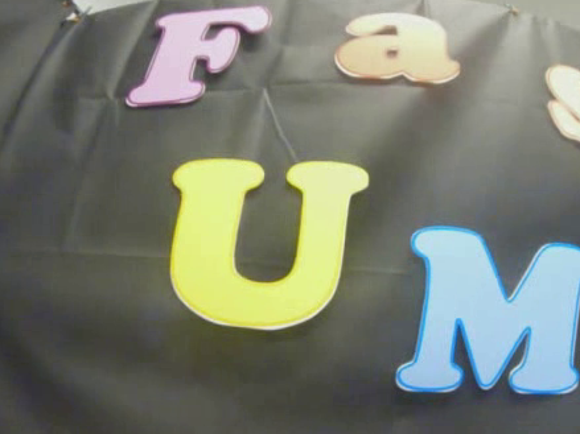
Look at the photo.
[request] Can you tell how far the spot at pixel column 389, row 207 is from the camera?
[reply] 30.0 in
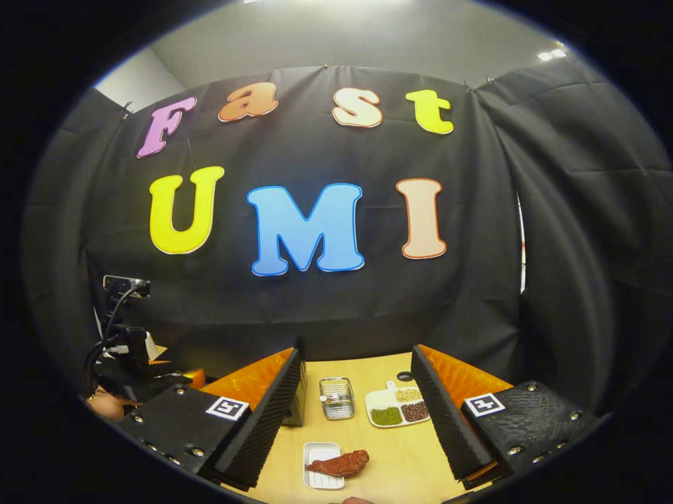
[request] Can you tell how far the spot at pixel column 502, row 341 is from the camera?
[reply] 24.9 in
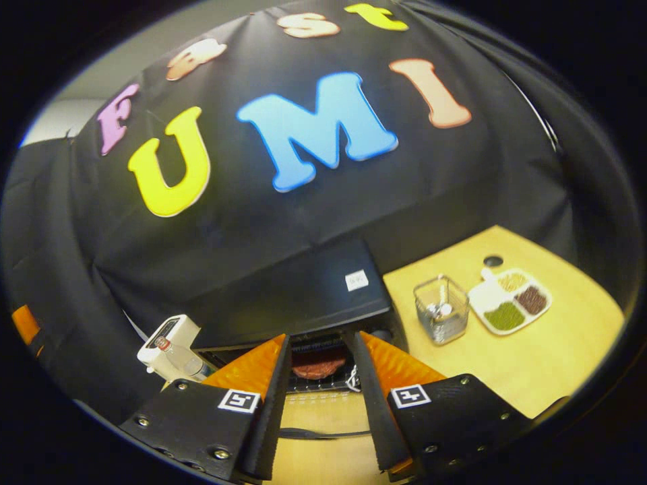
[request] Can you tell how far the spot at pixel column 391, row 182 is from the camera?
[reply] 19.8 in
